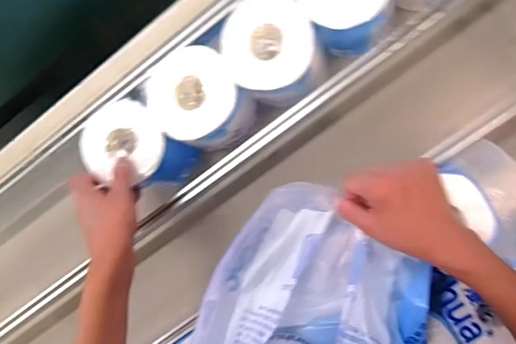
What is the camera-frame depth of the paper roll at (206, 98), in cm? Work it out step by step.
Edge pixels: (166, 56), (232, 145)
Physical size across the line of sight ≈ 14.7 cm
Size in the image = √((232 − 166)² + (145 − 56)²) = 111 px
Focal length ≈ 430 px
Depth = focal length × physical size ÷ size in the image = 430 × 14.7 ÷ 111 = 56.9 cm
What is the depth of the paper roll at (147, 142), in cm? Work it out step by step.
Edge pixels: (79, 152), (200, 153)
Physical size across the line of sight ≈ 17.0 cm
Size in the image = √((200 − 79)² + (153 − 152)²) = 121 px
Depth = focal length × physical size ÷ size in the image = 430 × 17.0 ÷ 121 = 60.4 cm
